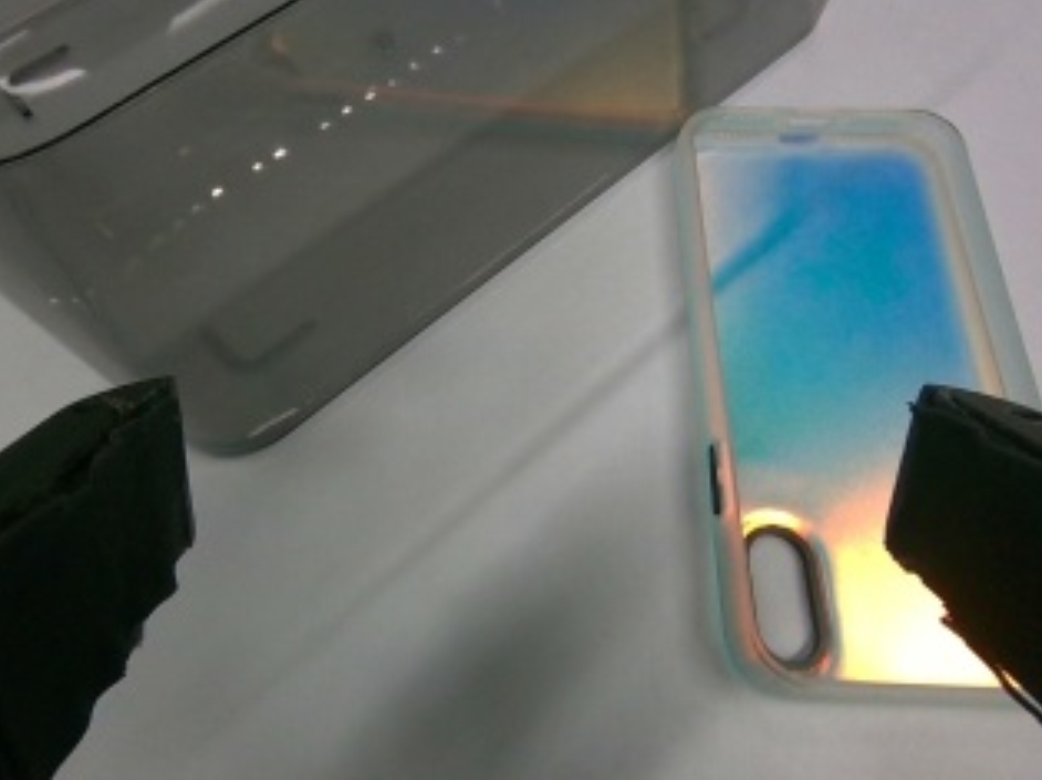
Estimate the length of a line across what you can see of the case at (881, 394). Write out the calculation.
Real span ~ 7.9 cm
Endpoints: (701, 412), (1028, 381)
Apparent span = sqrt((1028 - 701)**2 + (412 - 381)**2) = 328 px
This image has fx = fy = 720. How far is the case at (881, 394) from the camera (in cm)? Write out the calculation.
Depth = focal length * real span / apparent span = 720 * 7.9 / 328 = 17.3 cm
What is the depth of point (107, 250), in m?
0.096
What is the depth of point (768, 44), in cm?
19.9
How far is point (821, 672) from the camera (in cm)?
14.5
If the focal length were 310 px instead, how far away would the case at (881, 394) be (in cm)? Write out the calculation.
Depth = focal length * real span / apparent span = 310 * 7.9 / 328 = 7.5 cm
